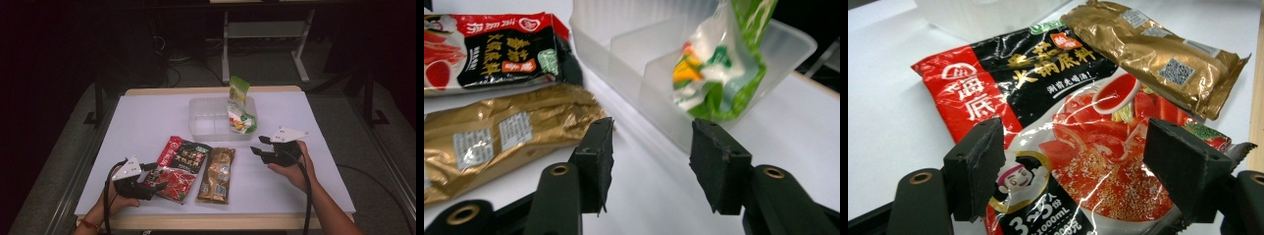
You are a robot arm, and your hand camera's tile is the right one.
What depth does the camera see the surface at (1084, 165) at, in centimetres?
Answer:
11.1 centimetres.
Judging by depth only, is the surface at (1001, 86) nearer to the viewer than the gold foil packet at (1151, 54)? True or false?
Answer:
True.
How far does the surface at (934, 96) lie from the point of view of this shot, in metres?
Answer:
0.152 metres.
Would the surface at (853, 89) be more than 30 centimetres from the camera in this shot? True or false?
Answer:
False.
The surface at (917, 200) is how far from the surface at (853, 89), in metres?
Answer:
0.218 metres.
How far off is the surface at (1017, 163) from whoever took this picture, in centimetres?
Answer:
12.1 centimetres.
